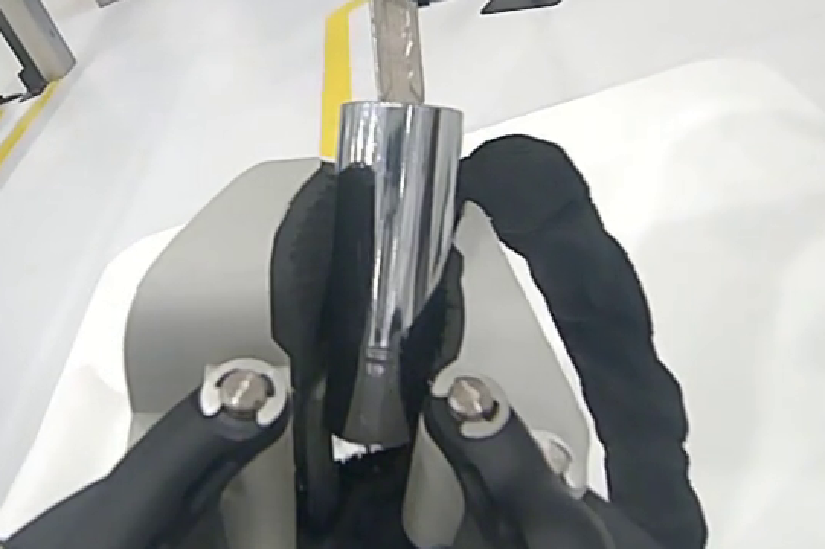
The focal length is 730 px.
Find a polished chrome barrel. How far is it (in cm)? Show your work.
Pixel: (398, 148)
Edge pixels: (376, 446), (402, 102)
Size in pixels = √((402 − 376)² + (446 − 102)²) = 345 px
True size ≈ 4.8 cm
Distance = focal length × true size / size in pixels = 730 × 4.8 / 345 = 10.2 cm
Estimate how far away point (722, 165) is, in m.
0.488
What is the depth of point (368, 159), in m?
0.104
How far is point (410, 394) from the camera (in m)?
0.102
